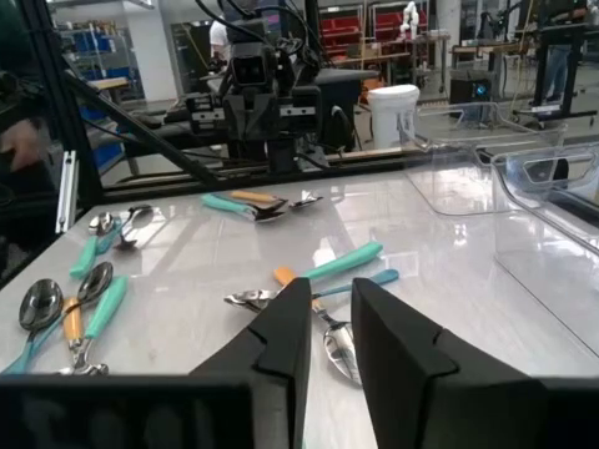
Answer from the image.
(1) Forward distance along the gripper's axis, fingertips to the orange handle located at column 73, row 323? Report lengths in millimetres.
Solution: Approximately 218 mm.
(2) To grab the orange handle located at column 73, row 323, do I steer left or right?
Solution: Left.
